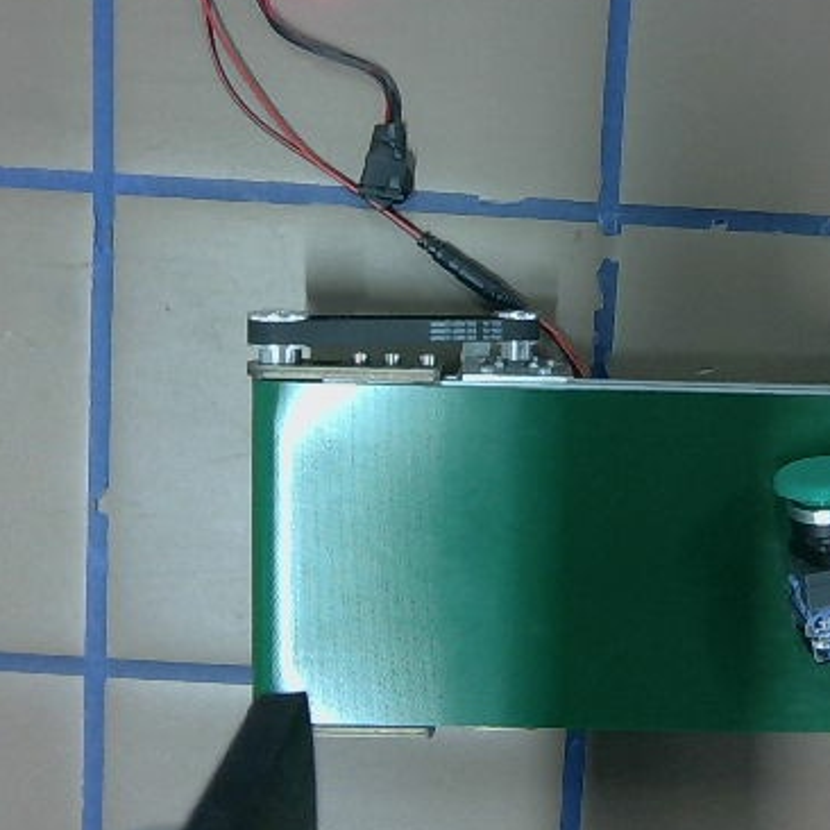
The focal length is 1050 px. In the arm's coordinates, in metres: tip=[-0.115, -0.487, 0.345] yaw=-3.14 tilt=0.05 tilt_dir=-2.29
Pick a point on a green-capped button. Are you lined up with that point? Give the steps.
Green-capped button: at (817, 481)
Where the gripper would land: (556, 421)
Gap right in the picture ≈ 0.106 m
Gap up in the picture ≈ -0.026 m
Picture right, in the arm's axes = (cos(yaw), sin(yaw)) = (cos(-3.14), sin(-3.14)) = (-1.000, -0.002)
Picture up, in the arm's axes = (-sin(yaw), cos(yaw)) = (0.002, -1.000)
Move = gap right × picture right + gap up × picture up = 0.106 × (-1.000, -0.002) + (-0.026) × (0.002, -1.000) = (-0.106, 0.026) m
Goal = tip + move = (-0.115, -0.487) + (-0.106, 0.026) = (-0.221, -0.461) m
Distance to move = √((-0.106)² + 0.026²) = 0.109 m
Lined up (within 0.02 m)? 0.109 ≥ 0.02, so no
